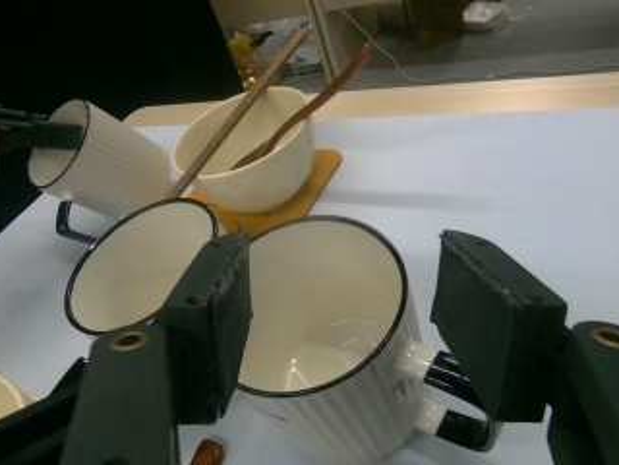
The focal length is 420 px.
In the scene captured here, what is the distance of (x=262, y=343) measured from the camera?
0.746 ft

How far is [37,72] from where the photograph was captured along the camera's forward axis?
102.6cm

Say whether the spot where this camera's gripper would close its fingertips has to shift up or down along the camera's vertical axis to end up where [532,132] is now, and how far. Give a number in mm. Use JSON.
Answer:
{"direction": "up", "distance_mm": 85}

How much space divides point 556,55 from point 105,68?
5.103 feet

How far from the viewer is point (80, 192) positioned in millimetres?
353

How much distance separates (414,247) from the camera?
291mm

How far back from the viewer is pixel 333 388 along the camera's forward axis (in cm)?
14.1

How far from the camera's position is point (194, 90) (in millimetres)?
1473

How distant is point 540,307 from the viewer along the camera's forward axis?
6.8cm

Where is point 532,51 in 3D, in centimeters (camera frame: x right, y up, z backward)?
(86.5, 70.1, -162.5)

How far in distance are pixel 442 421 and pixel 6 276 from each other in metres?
0.447

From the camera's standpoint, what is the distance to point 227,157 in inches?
15.55

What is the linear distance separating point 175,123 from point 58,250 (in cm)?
25.6

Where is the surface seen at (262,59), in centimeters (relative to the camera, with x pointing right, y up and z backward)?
(-26.0, 94.7, -229.6)

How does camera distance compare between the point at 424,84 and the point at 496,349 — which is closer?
the point at 496,349

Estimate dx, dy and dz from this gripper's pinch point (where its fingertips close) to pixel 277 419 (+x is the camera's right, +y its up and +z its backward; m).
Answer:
(-0.021, -0.066, -0.052)

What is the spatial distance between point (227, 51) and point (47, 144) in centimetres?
133.2

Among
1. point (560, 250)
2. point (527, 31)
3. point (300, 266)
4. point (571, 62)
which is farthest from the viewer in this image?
point (527, 31)

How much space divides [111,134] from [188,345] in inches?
13.18

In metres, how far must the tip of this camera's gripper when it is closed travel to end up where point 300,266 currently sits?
0.107

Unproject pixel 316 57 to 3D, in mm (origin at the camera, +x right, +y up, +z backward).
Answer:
(31, 827, -1986)

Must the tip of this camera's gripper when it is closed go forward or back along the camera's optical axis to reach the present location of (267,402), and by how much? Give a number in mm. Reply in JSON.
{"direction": "forward", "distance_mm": 36}

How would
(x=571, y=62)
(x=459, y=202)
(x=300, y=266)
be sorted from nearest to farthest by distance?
(x=300, y=266)
(x=459, y=202)
(x=571, y=62)

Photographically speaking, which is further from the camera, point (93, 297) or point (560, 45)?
point (560, 45)

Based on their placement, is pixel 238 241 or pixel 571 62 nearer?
pixel 238 241

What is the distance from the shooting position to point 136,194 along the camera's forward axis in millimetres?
375

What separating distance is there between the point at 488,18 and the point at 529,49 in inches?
10.93
